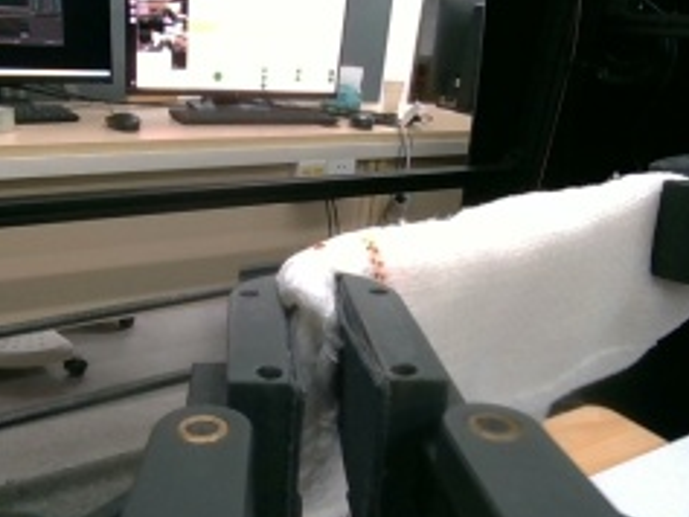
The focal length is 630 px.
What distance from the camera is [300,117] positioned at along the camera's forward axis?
1662 mm

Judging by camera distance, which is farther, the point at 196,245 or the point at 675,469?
the point at 196,245

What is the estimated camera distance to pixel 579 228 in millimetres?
153

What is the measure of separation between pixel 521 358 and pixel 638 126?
1552 millimetres

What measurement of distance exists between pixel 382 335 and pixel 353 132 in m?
1.59

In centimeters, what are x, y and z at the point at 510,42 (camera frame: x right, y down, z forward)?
(34.2, -45.8, 143.6)

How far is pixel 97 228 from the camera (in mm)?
1299

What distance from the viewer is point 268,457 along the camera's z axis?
0.246 ft

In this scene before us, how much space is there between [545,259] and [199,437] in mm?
94

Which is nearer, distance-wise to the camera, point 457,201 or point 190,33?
point 190,33

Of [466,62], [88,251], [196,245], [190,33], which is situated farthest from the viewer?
[466,62]

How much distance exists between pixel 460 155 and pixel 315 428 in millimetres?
1811

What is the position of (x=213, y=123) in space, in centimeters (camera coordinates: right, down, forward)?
(-32.5, -33.3, 153.8)

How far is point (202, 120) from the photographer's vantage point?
5.024 feet

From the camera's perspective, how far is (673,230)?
0.16 m

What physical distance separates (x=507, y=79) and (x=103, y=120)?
0.91 meters

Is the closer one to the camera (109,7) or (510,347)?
(510,347)

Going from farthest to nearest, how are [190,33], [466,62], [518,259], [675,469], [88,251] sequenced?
[466,62] > [190,33] > [88,251] > [675,469] > [518,259]

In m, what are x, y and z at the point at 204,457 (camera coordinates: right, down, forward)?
(-0.014, 0.020, 0.061)

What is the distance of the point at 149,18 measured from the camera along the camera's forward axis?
154.2 cm

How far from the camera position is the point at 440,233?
0.411 ft

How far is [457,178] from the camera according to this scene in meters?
1.42
